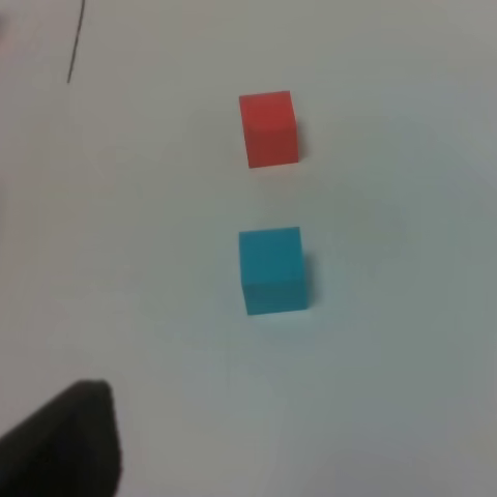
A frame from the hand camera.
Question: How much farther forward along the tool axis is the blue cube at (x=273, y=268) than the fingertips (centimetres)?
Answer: ~26.3 centimetres

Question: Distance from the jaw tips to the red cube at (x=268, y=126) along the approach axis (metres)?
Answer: ~0.382 metres

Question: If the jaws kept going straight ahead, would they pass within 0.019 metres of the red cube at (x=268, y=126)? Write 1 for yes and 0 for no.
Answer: 0

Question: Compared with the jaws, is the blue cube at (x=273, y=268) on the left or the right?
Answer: left

